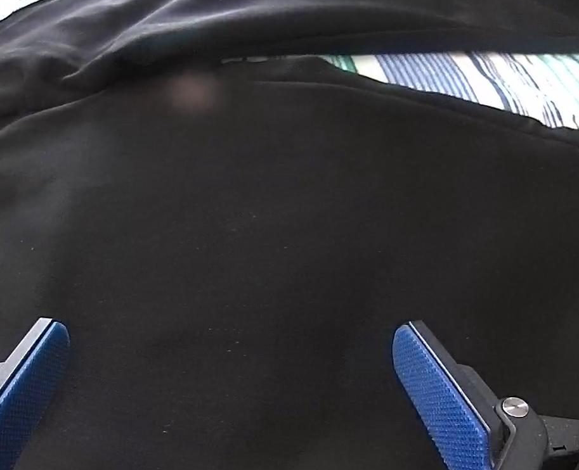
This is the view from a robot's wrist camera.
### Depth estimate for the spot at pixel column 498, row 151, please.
It's about 0.164 m away.

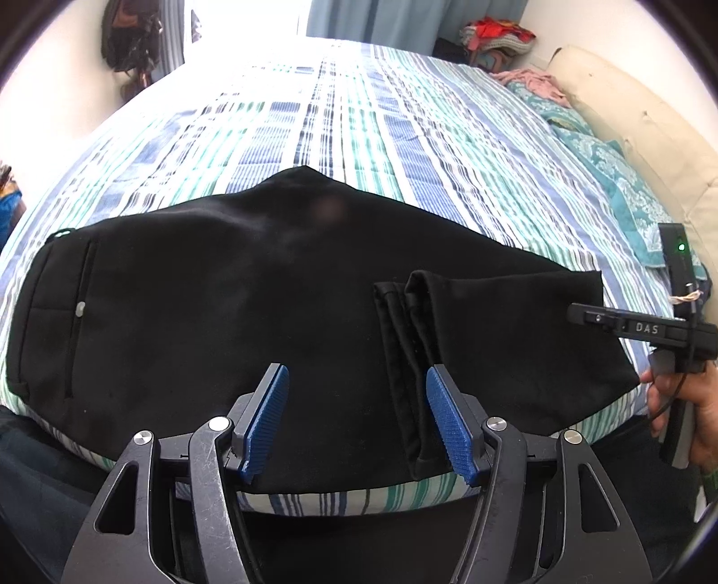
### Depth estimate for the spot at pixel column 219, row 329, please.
It's about 0.161 m away.

